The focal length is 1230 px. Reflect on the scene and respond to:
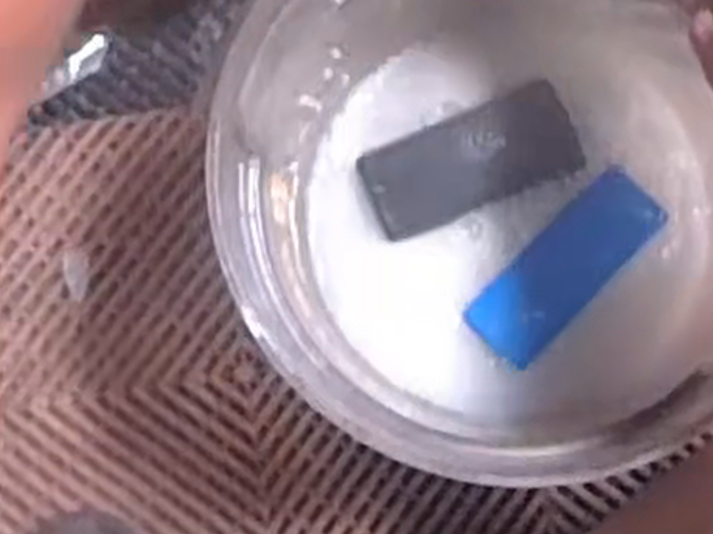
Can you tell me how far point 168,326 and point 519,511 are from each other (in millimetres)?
280

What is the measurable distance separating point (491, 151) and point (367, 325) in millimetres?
138

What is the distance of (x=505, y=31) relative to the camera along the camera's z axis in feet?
2.654

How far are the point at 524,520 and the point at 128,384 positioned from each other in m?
0.295

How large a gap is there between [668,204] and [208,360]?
0.342 meters

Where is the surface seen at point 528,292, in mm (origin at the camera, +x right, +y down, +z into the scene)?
(112, 17, 786)

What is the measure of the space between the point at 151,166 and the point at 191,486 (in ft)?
0.762

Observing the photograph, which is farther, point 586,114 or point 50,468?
point 50,468

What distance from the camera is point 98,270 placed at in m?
0.908

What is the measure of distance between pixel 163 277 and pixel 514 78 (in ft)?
0.950

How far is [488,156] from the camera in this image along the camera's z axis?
79.4cm

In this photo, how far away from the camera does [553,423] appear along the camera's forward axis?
76.4cm

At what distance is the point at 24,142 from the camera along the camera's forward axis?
91.9 cm

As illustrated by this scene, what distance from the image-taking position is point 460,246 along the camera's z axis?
0.796m

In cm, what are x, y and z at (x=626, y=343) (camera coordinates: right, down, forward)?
(17.1, 4.9, 76.4)

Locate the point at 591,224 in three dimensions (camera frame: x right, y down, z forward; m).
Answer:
(0.153, -0.028, 0.786)

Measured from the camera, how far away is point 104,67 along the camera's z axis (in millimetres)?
929

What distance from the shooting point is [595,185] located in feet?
2.607

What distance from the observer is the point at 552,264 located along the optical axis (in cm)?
78.5
